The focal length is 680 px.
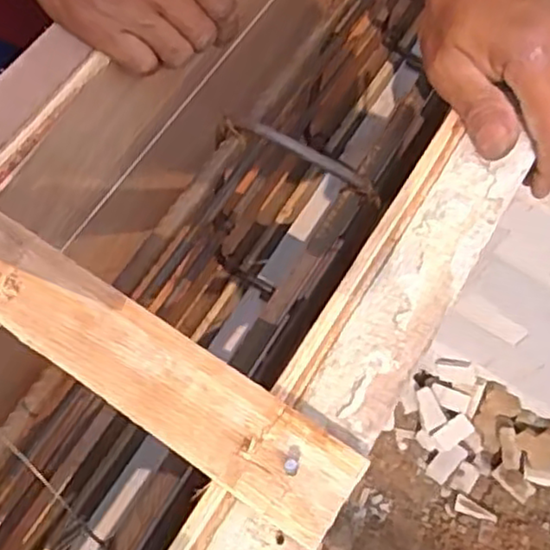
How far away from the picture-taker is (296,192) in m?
0.703

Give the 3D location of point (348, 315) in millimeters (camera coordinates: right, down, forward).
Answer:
(34, 18, 318)

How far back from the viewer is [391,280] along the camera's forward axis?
1.066 ft

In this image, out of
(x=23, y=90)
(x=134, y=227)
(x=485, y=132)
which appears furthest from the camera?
(x=134, y=227)

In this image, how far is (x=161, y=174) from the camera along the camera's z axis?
52.8 cm

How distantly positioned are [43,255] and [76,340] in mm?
46

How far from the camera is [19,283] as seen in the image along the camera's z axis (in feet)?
1.007

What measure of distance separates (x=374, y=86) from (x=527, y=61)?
434mm

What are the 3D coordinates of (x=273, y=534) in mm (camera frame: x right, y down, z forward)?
(-1, 105, 281)

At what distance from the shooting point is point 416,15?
76.5 centimetres

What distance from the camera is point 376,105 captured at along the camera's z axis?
2.361 ft

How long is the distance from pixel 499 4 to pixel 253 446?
24.8 centimetres

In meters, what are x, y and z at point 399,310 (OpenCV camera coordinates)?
(0.058, 0.016, 0.318)

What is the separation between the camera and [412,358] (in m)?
0.310

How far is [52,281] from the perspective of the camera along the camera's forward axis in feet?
1.010

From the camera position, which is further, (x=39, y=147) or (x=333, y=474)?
(x=39, y=147)

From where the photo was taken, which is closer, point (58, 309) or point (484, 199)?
point (58, 309)

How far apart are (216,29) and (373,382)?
22.9cm

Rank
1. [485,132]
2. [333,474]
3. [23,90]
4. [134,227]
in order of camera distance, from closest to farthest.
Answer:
[333,474]
[485,132]
[23,90]
[134,227]

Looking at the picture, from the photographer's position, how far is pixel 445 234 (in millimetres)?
334

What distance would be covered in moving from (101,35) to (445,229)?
216mm

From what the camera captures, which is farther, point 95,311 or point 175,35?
point 175,35

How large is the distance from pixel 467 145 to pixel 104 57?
207 mm
